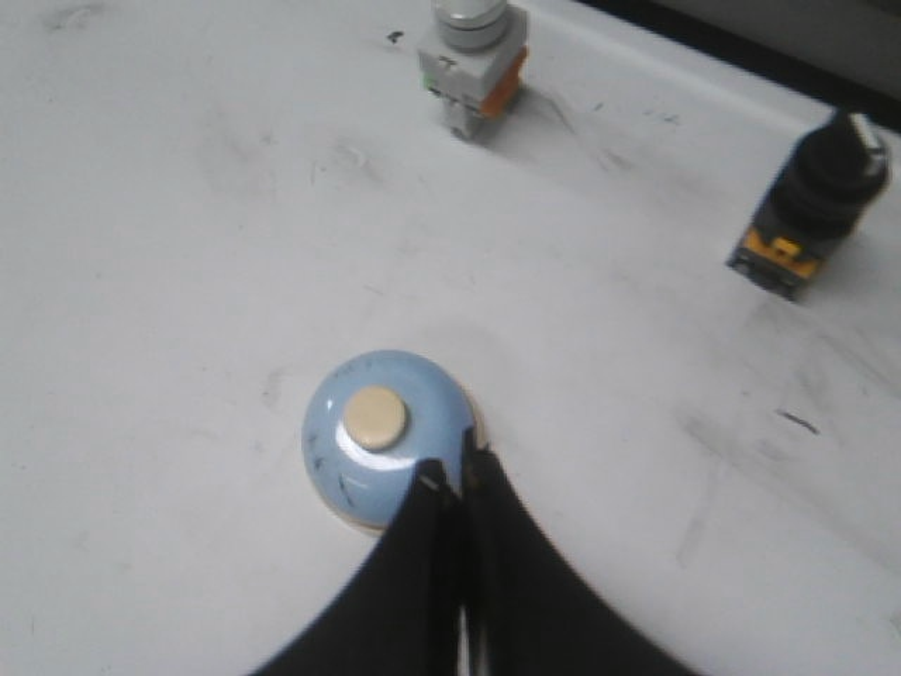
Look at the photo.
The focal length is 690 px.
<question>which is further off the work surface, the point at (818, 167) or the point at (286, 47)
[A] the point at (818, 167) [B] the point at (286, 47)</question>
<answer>A</answer>
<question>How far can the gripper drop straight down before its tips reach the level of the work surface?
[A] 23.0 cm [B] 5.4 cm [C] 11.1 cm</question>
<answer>C</answer>
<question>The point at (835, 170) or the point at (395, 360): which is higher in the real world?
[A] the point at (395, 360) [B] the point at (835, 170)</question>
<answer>B</answer>
